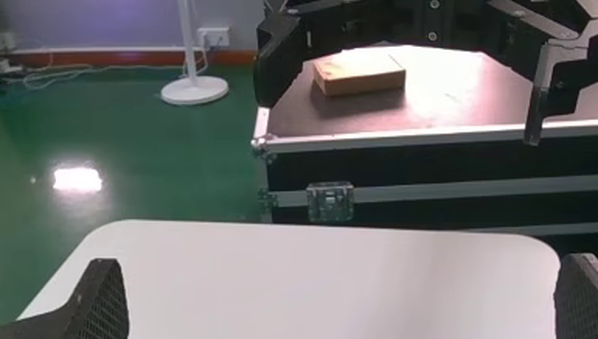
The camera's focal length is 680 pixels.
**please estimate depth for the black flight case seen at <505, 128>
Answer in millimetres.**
1663 millimetres.

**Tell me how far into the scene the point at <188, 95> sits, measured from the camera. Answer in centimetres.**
330.3 centimetres.

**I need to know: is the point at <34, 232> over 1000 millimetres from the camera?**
Yes.

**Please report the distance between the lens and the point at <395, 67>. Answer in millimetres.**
1967 millimetres.

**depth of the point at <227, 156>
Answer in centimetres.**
285.3 centimetres.

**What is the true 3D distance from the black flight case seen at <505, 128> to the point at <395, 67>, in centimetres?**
42.4 centimetres.

